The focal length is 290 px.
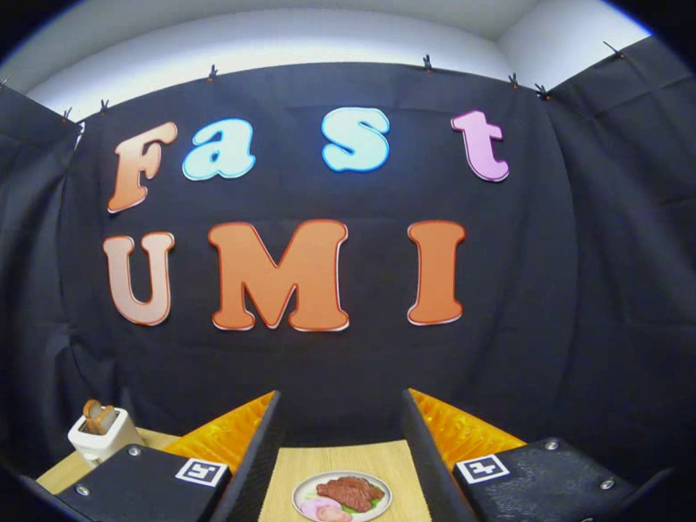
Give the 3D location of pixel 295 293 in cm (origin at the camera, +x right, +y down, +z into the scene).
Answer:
(-13.4, 9.3, 73.2)

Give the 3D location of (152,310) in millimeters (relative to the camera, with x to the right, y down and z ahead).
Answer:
(-561, 155, 699)

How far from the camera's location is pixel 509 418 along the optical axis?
757 millimetres

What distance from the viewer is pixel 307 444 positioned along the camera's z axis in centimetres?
71.2

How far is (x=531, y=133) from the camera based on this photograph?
2.572 ft

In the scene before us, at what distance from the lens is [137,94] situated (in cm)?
76.0

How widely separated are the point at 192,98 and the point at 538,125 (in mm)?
1196

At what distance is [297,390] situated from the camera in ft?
2.372

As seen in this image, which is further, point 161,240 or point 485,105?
point 485,105

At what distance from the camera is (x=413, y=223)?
74.8 cm

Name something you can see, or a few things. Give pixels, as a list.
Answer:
- toaster [101, 431]

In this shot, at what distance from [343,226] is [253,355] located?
45.5cm

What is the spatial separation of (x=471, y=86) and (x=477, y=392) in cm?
117.0

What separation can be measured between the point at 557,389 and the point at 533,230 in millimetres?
667

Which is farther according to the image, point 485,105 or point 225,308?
point 485,105

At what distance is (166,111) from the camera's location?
72.1 centimetres

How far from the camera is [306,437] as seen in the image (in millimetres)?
714
